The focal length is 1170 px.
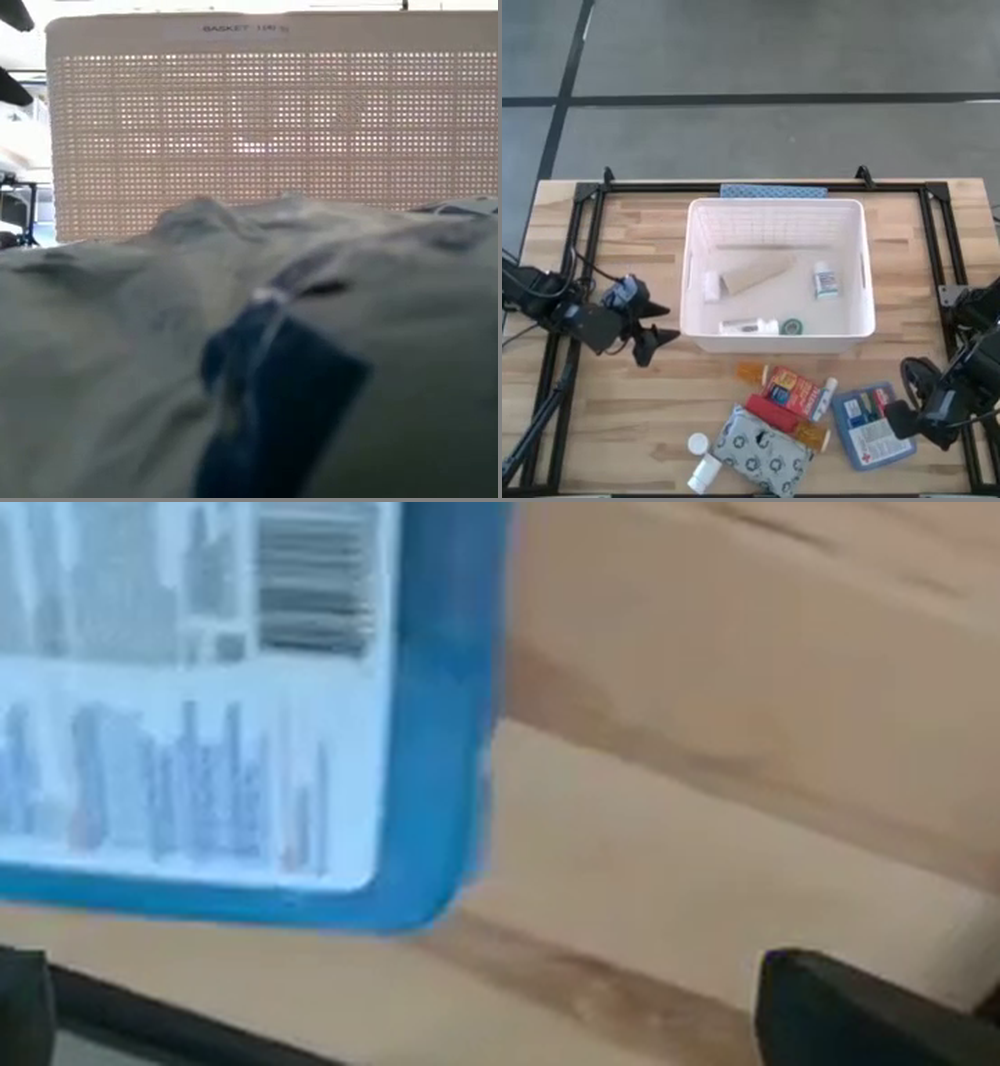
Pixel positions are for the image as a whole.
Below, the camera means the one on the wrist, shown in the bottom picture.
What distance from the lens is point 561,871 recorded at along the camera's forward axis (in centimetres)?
23.6

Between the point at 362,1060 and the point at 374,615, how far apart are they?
14.1cm

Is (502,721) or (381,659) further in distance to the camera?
(502,721)

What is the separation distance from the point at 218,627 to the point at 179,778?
1.09 inches

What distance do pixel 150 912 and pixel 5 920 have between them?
0.07 meters

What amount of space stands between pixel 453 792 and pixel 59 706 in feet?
0.20

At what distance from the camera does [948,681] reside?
21.0 centimetres

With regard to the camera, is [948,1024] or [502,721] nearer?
[948,1024]

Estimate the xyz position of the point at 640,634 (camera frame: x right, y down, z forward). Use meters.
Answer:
(0.023, -0.025, 0.207)

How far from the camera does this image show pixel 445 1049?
0.869ft

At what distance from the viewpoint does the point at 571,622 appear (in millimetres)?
205

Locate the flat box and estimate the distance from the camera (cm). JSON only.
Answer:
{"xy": [27, 514], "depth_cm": 15.3}

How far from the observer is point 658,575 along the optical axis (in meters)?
0.20

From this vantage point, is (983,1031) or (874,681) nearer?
(983,1031)

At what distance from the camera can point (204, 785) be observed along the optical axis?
17.6 centimetres

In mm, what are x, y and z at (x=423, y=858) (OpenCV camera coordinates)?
(-13, 12, 188)

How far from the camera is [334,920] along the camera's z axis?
19.6cm

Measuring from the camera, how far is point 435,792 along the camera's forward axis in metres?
0.18
